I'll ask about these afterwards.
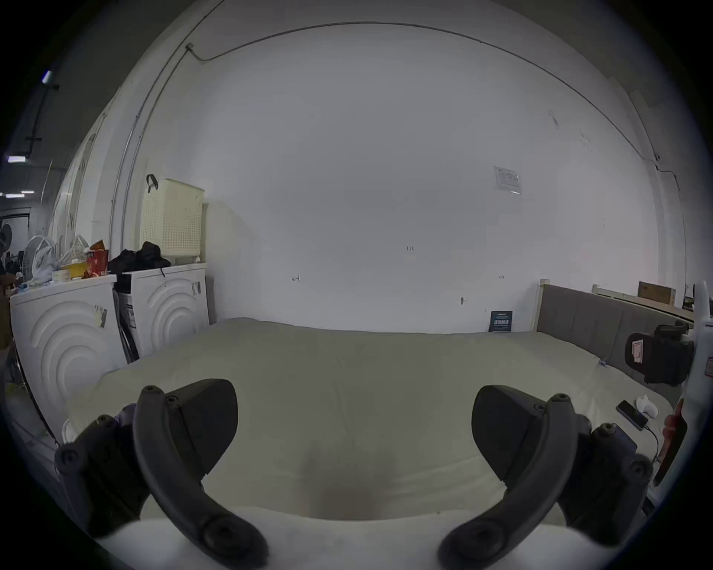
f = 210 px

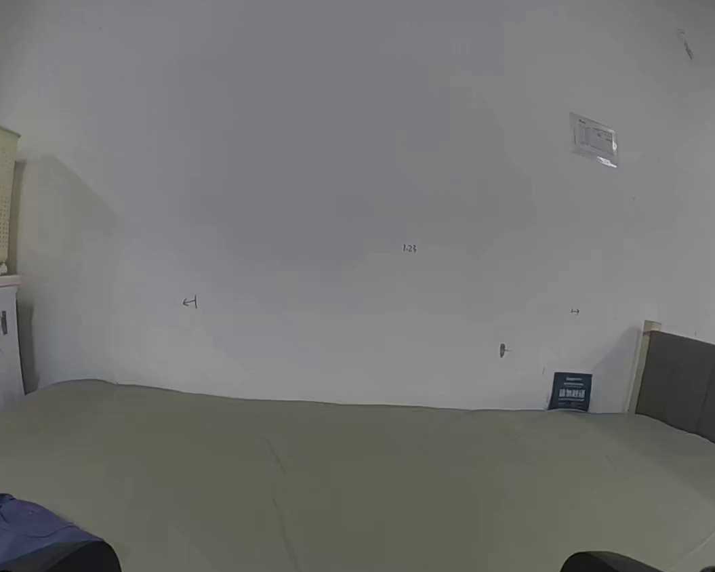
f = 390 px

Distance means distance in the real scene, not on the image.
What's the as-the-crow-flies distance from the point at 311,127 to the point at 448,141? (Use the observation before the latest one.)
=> 85 cm
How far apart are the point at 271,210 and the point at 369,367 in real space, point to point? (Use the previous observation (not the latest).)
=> 102 cm
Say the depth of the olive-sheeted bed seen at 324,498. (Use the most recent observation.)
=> 54 cm
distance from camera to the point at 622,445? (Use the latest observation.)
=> 79 cm
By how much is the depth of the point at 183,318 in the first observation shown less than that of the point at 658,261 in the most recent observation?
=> 34 cm
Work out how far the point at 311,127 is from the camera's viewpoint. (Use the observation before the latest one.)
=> 106 cm
